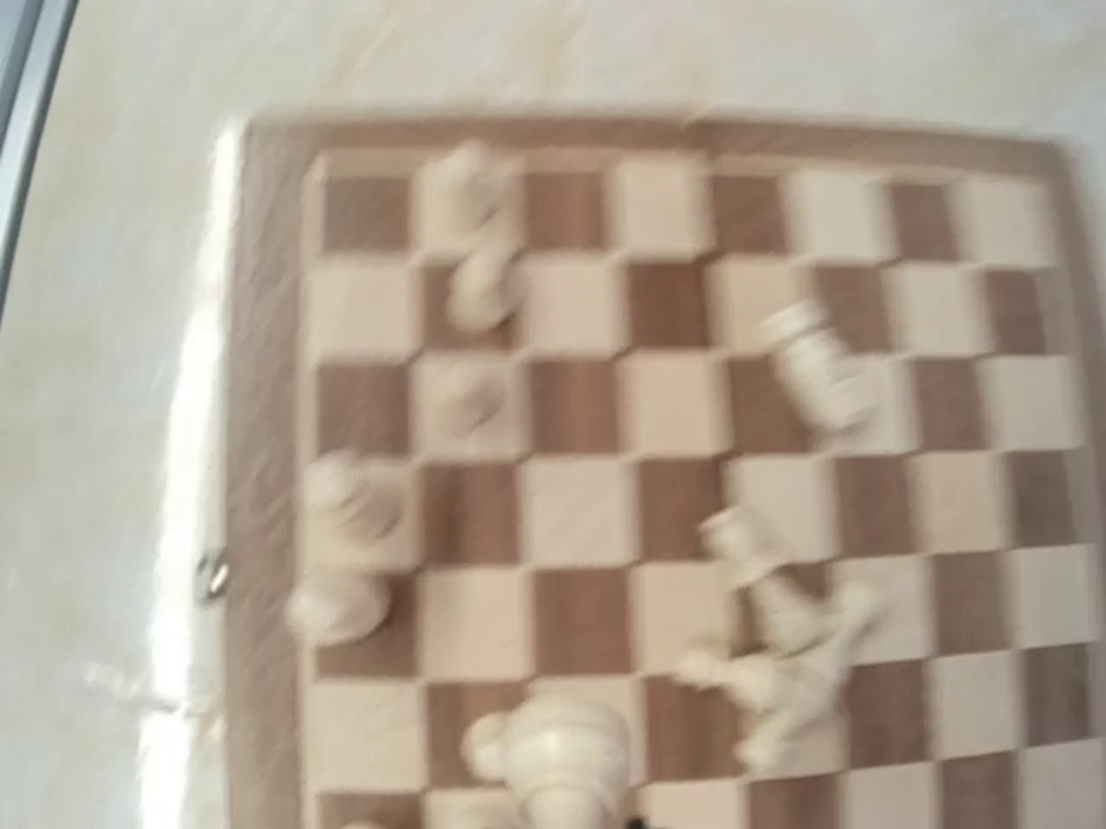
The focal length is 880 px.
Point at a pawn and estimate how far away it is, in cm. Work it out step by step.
Location: (336, 605)
Endpoints: (334, 571), (341, 643)
Size in the image = √((341 - 334)² + (643 - 571)²) = 72 px
Real size ≈ 1.6 cm
Distance = focal length · real size / size in the image = 880 · 1.6 / 72 = 19.6 cm
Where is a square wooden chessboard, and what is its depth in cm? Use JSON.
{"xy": [546, 565], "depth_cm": 24.1}
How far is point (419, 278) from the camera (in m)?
0.256
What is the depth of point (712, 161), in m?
0.269
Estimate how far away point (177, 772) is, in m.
0.246
